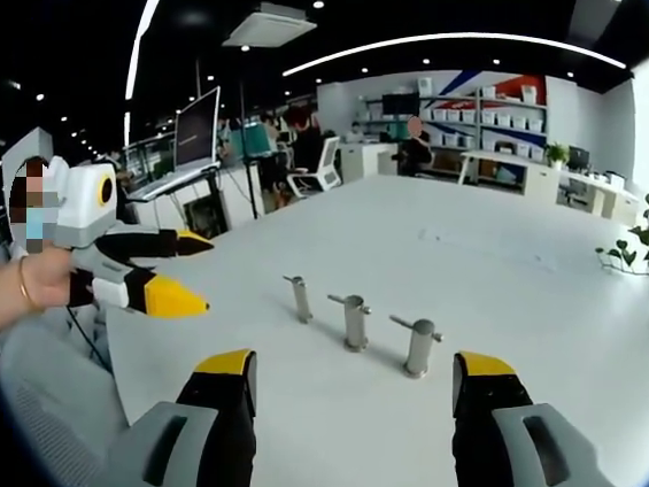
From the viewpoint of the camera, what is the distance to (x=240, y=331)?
11.26 inches

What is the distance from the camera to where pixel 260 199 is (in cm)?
227.0

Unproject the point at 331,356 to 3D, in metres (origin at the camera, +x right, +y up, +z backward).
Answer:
(0.006, -0.121, -0.241)

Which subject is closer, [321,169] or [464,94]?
[321,169]

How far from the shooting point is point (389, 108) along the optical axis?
3474 millimetres

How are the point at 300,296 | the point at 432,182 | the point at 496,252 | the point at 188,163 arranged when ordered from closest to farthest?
the point at 300,296 < the point at 496,252 < the point at 188,163 < the point at 432,182

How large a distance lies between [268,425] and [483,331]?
10.02 inches

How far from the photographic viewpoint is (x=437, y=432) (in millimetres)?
141

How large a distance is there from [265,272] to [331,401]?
0.869ft

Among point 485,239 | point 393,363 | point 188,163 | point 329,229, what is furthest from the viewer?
point 188,163

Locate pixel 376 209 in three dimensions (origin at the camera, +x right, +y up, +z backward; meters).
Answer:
(0.142, 0.094, -0.658)

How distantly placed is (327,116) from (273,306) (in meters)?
6.002

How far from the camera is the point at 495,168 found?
11.607 ft

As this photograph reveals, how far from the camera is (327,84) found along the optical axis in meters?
5.069

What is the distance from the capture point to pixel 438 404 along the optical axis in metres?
0.166

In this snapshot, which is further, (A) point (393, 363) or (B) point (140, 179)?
(B) point (140, 179)

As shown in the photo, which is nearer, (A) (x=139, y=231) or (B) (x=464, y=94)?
(A) (x=139, y=231)

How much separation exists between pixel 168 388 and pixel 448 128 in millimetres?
5420

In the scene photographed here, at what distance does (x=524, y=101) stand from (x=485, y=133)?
1171 millimetres

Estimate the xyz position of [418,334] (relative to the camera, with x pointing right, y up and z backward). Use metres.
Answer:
(0.076, -0.075, -0.178)

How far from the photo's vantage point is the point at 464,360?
0.079 meters

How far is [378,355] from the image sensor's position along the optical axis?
23.3 cm

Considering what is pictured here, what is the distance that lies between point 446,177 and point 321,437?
4.843 meters
